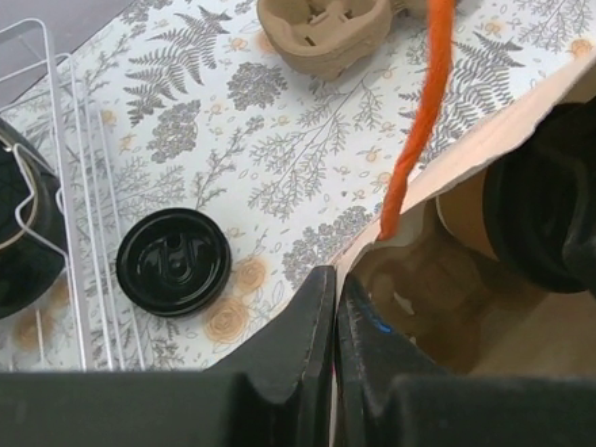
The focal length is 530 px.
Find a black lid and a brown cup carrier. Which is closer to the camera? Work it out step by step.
Black lid: pixel (175, 255), depth ≈ 44.5 cm
Brown cup carrier: pixel (325, 14), depth ≈ 50.2 cm
Compare the depths: 44.5 < 50.2
Answer: black lid
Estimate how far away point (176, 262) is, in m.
0.442
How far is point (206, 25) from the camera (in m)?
0.568
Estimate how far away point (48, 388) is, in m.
0.033
